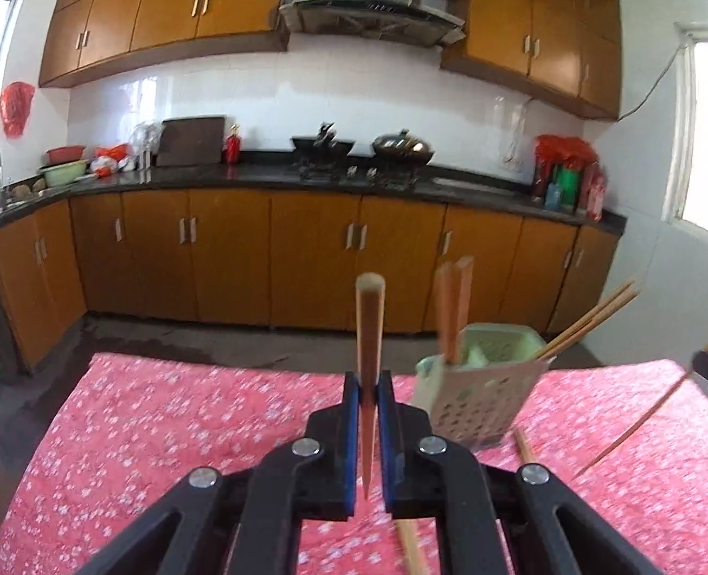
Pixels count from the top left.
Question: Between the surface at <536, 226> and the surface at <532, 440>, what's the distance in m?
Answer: 1.39 m

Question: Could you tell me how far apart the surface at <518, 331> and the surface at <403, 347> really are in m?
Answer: 1.34 m

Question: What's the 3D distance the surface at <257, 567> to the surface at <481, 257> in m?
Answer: 1.63 m

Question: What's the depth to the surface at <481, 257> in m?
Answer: 1.53 m

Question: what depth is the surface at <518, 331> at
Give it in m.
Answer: 0.34 m

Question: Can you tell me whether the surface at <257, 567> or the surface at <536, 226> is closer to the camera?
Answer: The surface at <257, 567>

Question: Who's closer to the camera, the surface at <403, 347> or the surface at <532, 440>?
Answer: The surface at <532, 440>

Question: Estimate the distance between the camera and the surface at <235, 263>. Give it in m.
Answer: 1.45 m

